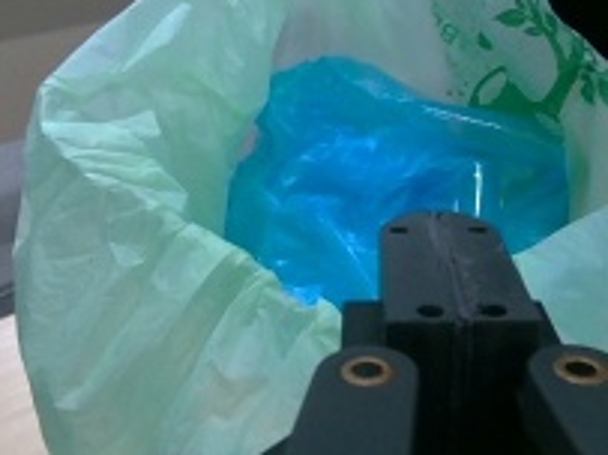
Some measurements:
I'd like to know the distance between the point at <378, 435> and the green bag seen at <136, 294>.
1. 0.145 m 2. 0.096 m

2. 0.096 m

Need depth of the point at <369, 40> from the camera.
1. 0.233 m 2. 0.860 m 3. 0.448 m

1. 0.233 m

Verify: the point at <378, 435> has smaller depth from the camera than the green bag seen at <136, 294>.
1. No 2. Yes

2. Yes

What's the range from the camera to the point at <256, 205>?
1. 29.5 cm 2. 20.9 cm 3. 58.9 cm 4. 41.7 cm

2. 20.9 cm

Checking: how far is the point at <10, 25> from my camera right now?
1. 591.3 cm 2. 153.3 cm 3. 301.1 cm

2. 153.3 cm

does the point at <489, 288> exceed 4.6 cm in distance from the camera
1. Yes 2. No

1. Yes

